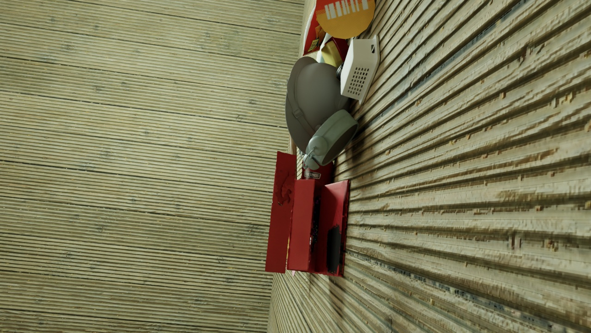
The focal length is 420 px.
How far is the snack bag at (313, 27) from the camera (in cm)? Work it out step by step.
Edge pixels: (315, 0), (312, 52)
Actual span parallel to the image plane ~ 13.2 cm
Apparent span = sqrt((315 - 312)**2 + (52 - 0)**2) = 52 px
Distance from the camera = focal length * actual span / apparent span = 420 * 13.2 / 52 = 106.6 cm
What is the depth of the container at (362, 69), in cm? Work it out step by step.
Edge pixels: (375, 35), (354, 99)
Actual span parallel to the image plane ~ 13.7 cm
Apparent span = sqrt((375 - 354)**2 + (99 - 35)**2) = 67 px
Distance from the camera = focal length * actual span / apparent span = 420 * 13.7 / 67 = 85.9 cm
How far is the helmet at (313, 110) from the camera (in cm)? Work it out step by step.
Edge pixels: (304, 56), (303, 152)
Actual span parallel to the image plane ~ 22.6 cm
Apparent span = sqrt((304 - 303)**2 + (152 - 56)**2) = 96 px
Distance from the camera = focal length * actual span / apparent span = 420 * 22.6 / 96 = 98.9 cm
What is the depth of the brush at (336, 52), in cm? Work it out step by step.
Edge pixels: (345, 39), (335, 67)
Actual span parallel to the image plane ~ 7.6 cm
Apparent span = sqrt((345 - 335)**2 + (67 - 39)**2) = 30 px
Distance from the camera = focal length * actual span / apparent span = 420 * 7.6 / 30 = 106.4 cm
